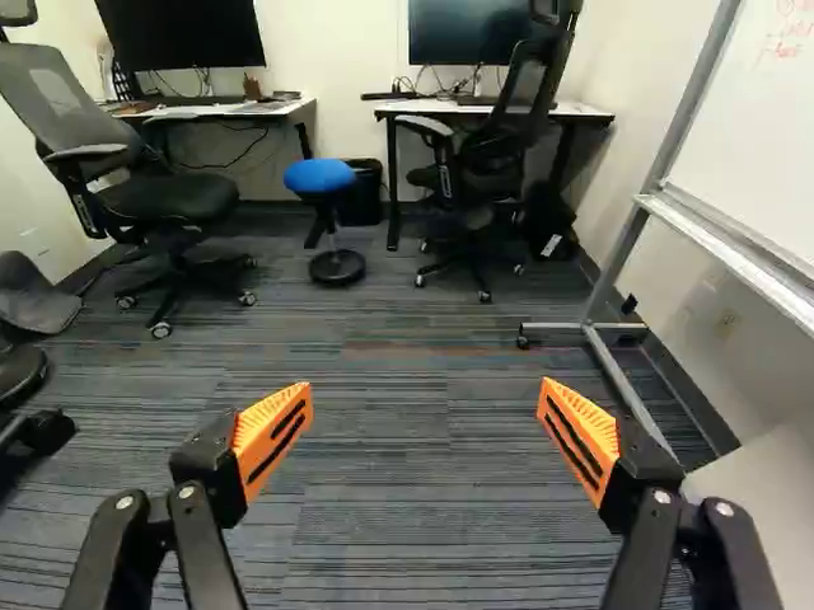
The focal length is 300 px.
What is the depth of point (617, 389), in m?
1.19
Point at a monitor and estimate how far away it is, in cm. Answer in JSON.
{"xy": [157, 34], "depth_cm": 155.9}
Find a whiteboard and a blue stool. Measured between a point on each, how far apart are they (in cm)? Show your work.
Whiteboard: pixel (744, 162), depth ≈ 65.8 cm
Blue stool: pixel (321, 183), depth ≈ 130.7 cm
Gap across the image ≈ 118.2 cm
Depth gap = 130.7 - 65.8 = 64.9 cm
Distance = sqrt(gap across the image^2 + depth gap^2) = sqrt(118.2^2 + 64.9^2) = 134.8 cm
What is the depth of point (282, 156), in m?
2.19
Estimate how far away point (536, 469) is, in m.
0.97
